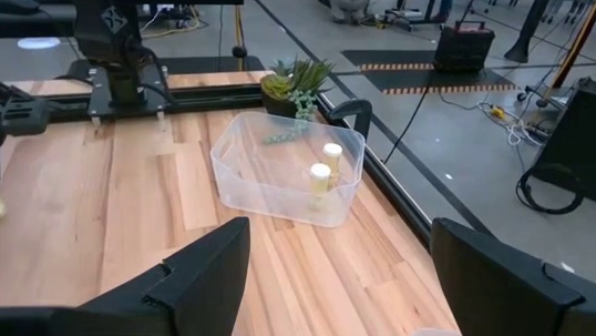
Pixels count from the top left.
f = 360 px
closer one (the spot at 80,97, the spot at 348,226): The spot at 348,226.
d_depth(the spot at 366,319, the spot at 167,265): 31 centimeters.
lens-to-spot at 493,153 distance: 226 centimeters.
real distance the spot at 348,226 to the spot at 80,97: 55 centimeters.
